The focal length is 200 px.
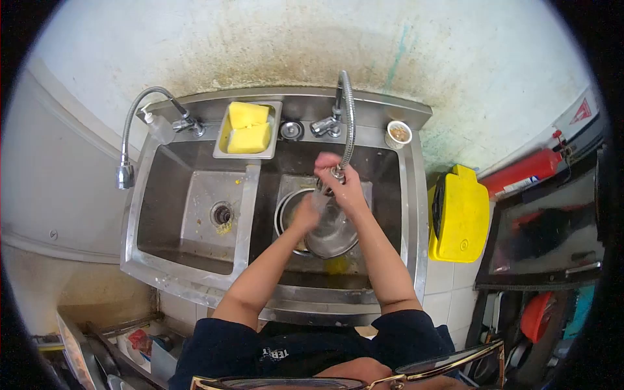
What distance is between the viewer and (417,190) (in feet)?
1.637

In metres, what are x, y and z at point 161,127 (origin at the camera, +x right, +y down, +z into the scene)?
(-0.488, -0.238, 0.528)

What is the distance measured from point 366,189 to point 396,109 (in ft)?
1.302

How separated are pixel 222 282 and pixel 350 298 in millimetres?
343

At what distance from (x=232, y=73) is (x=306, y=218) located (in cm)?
42.2

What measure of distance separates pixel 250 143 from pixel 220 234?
488mm

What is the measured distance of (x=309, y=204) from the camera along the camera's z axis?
47.8 cm

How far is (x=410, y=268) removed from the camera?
0.462m

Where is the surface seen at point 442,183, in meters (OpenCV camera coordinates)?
(0.602, -0.058, 0.728)

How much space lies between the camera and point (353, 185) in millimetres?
368

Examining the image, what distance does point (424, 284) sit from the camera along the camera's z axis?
1.427 feet

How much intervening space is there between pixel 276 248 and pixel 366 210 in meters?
0.195

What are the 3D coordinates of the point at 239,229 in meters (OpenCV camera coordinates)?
(-0.174, 0.089, 0.513)

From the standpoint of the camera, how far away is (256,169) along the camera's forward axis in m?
0.550

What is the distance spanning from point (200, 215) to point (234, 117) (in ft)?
1.678

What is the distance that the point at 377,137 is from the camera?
1.911ft

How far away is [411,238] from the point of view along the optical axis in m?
0.477

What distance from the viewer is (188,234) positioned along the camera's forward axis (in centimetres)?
78.9
